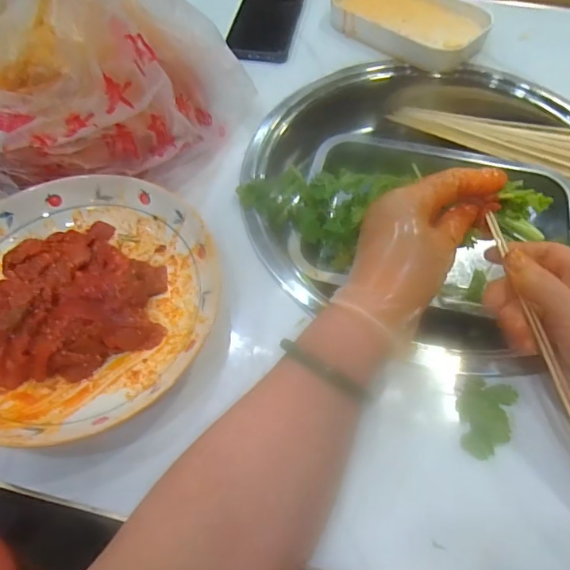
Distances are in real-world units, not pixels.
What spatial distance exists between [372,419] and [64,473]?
216 millimetres

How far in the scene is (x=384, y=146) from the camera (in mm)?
518

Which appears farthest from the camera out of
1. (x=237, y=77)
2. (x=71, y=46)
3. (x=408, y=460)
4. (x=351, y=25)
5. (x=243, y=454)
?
(x=351, y=25)

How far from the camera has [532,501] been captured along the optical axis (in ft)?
1.067

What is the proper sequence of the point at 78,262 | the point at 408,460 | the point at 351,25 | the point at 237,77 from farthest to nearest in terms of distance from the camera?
the point at 351,25 → the point at 237,77 → the point at 78,262 → the point at 408,460

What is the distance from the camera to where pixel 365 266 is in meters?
0.344

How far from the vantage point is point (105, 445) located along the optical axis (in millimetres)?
338

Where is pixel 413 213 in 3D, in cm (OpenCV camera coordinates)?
(9.0, -5.1, 34.0)

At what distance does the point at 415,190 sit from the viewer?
340 millimetres

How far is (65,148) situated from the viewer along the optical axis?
15.85 inches

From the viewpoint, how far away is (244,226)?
1.468 feet

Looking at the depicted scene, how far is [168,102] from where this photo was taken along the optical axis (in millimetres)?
388

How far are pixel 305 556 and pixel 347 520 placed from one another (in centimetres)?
3.9

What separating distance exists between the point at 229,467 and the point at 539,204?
0.943 ft

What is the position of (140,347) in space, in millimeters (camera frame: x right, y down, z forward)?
(-112, 47, 372)

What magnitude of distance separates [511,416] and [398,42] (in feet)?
1.437

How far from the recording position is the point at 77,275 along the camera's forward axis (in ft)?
1.233

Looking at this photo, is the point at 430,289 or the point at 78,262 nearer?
the point at 430,289

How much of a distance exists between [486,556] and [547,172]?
36.2cm

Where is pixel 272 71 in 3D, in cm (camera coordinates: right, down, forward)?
(-1.5, -25.9, 57.4)

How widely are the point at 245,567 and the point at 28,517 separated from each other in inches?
36.37

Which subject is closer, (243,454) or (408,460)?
(243,454)

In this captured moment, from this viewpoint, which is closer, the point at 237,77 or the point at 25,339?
the point at 25,339
